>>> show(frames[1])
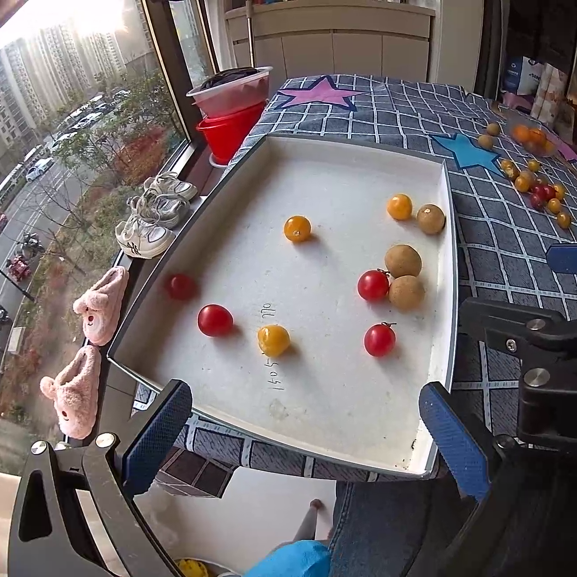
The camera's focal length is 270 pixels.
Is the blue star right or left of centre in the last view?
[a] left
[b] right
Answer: b
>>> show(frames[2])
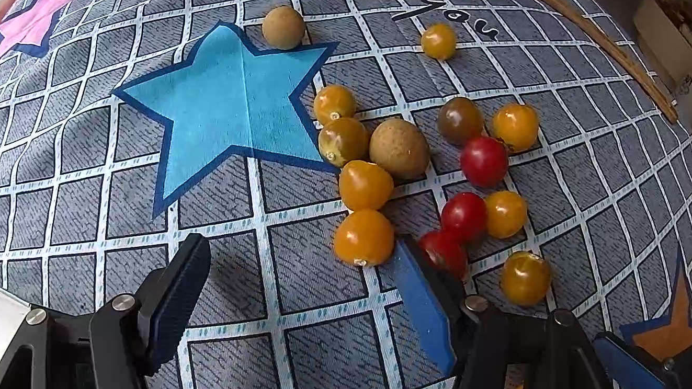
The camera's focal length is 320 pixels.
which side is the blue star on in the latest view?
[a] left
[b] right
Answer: a
